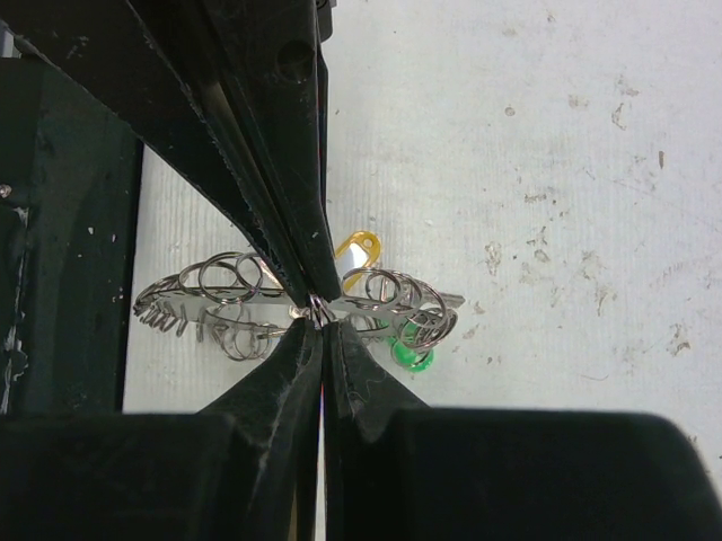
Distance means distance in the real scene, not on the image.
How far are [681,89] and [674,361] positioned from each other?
7.45 inches

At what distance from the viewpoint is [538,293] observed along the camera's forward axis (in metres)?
0.322

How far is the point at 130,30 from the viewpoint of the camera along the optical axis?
0.084m

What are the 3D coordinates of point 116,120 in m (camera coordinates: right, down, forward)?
(-0.156, -0.096, 0.301)

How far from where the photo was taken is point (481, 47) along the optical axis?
33.9 centimetres

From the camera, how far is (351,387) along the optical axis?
9.1 cm

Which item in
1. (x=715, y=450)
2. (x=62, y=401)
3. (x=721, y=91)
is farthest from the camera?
(x=721, y=91)

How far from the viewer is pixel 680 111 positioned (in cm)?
35.2

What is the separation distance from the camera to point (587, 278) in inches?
12.88

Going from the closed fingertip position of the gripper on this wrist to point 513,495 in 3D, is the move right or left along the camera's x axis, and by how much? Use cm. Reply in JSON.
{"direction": "right", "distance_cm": 2.2}

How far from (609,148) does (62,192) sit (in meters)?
0.360

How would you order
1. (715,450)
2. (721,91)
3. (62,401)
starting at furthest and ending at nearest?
1. (721,91)
2. (715,450)
3. (62,401)

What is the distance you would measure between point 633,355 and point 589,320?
3.6 cm

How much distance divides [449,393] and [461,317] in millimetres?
48

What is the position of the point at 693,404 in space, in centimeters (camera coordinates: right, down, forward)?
(21.3, 8.6, 32.5)

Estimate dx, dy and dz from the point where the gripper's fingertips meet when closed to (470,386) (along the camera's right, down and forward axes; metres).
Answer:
(0.080, 0.054, 0.160)

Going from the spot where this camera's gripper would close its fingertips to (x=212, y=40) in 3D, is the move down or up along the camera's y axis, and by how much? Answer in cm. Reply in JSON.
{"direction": "up", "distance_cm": 6.4}

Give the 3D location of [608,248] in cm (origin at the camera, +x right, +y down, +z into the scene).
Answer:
(16.3, -1.4, 33.2)

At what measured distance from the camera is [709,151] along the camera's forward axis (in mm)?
350

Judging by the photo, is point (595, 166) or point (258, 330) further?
point (595, 166)

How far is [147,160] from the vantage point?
0.302 metres

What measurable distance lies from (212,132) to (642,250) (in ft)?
1.037

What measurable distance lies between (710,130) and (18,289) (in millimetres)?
468

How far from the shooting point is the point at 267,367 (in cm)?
10.1

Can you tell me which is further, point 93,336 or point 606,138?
point 606,138

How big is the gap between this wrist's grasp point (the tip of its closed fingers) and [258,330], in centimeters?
14.4

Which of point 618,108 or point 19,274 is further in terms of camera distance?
point 618,108
